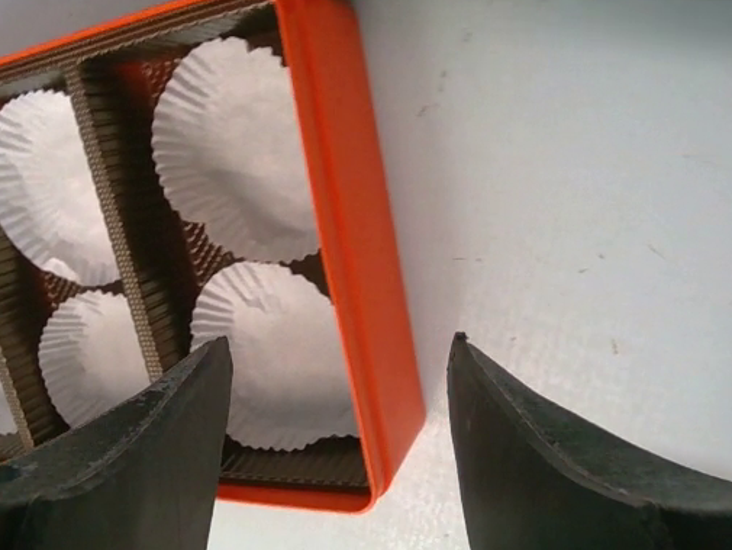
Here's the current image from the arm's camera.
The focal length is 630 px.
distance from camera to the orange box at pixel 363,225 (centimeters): 23.5
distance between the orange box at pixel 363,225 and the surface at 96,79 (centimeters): 13.0
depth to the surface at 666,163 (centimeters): 22.3
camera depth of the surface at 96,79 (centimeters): 25.7
